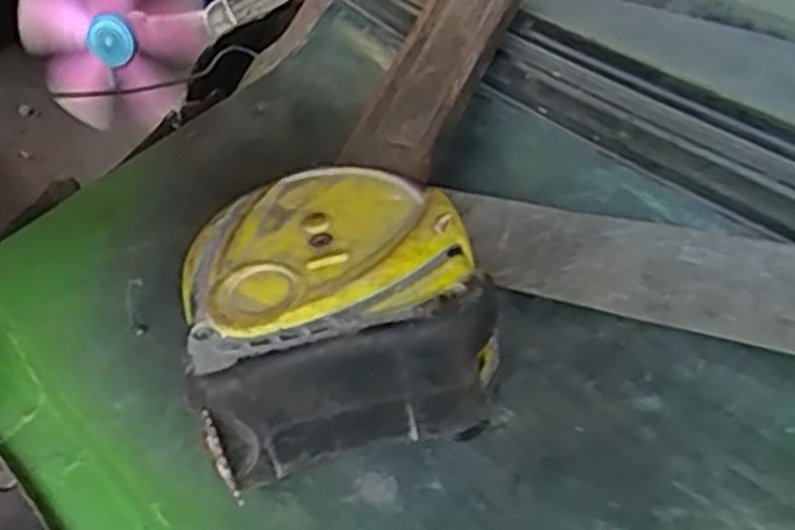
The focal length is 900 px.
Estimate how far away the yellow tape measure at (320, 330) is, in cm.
20.0
